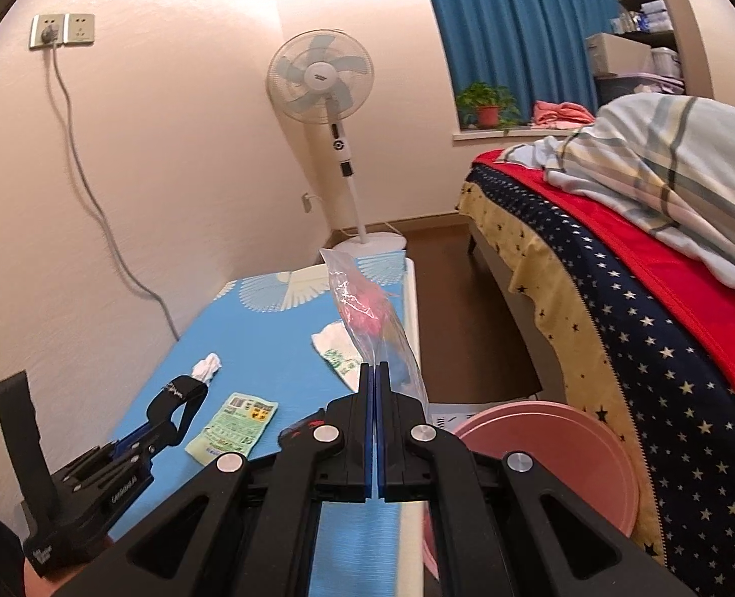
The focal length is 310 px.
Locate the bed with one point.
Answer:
(650, 331)

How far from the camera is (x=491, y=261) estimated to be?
0.899 meters

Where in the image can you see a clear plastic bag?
(367, 315)

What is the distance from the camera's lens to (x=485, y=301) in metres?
1.046

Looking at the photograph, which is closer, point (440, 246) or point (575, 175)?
point (575, 175)

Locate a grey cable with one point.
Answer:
(107,227)

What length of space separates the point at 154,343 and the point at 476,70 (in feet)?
7.469

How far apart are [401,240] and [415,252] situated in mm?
97

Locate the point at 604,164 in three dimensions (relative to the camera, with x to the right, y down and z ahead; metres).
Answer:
(0.389, -0.221, 0.364)

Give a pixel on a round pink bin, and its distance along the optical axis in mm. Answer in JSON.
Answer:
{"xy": [545, 451], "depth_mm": 325}

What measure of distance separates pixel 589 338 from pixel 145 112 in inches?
34.72

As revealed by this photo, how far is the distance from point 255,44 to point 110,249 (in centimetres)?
107.4

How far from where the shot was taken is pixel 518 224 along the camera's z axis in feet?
1.872

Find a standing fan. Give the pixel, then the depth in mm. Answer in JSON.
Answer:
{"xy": [322, 84], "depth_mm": 999}

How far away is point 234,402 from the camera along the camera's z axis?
1.281 ft

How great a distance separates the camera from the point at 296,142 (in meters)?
1.317

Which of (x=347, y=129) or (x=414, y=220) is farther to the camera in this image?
(x=414, y=220)

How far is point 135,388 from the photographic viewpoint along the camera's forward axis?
0.418 meters

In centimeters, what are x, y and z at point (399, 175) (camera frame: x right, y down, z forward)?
(16.1, -63.5, 150.9)

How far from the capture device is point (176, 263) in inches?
22.41

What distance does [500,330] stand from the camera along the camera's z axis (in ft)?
2.946

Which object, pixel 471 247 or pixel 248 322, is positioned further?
pixel 471 247
